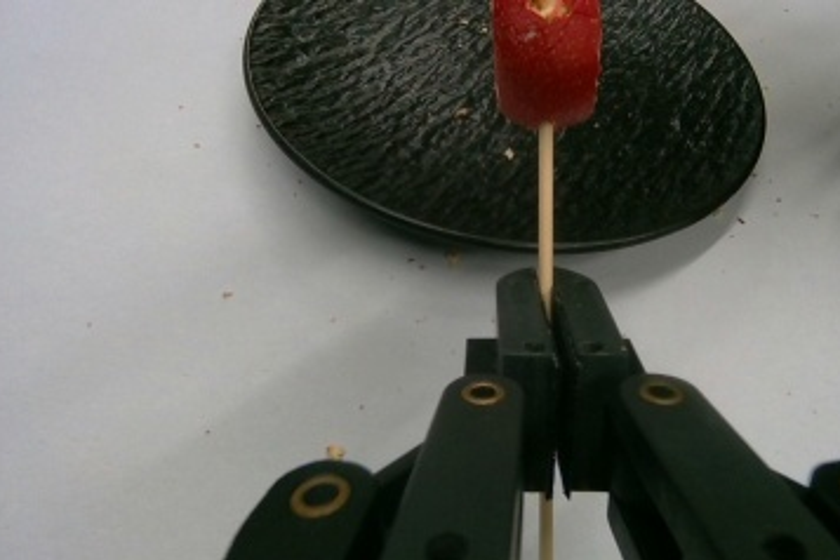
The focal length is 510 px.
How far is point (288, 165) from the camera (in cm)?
19.0
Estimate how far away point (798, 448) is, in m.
0.151
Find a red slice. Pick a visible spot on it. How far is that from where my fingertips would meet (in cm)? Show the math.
Where the fingertips would meet: at (533, 316), depth: about 11.4 cm
Red slice: at (547, 38), depth: about 8.5 cm
Ahead = object depth - fingertip depth = 8.5 - 11.4 = -2.9 cm
Right of the fingertips: about 0.0 cm
Down from the fingertips: about -4.8 cm
Straight-line distance = sqrt(ahead^2 + right^2 + down^2) = sqrt((-2.9)^2 + 0.0^2 + (-4.8)^2) = 5.6 cm
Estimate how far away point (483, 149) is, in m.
0.191
